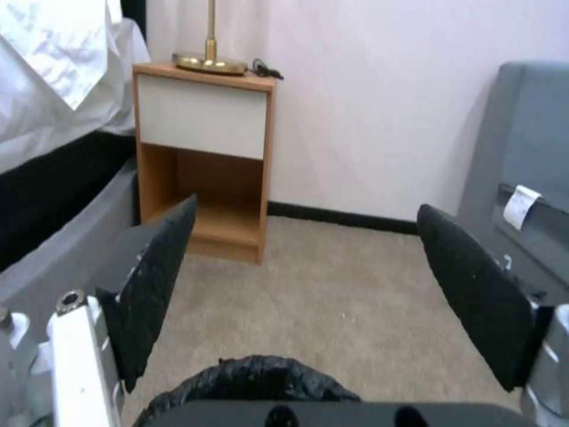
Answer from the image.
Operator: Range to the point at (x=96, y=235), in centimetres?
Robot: 69.4 centimeters
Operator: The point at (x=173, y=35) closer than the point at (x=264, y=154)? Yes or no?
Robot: no
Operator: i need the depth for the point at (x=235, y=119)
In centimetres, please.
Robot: 82.7 centimeters
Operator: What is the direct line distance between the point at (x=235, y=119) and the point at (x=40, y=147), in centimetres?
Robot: 44.5 centimeters
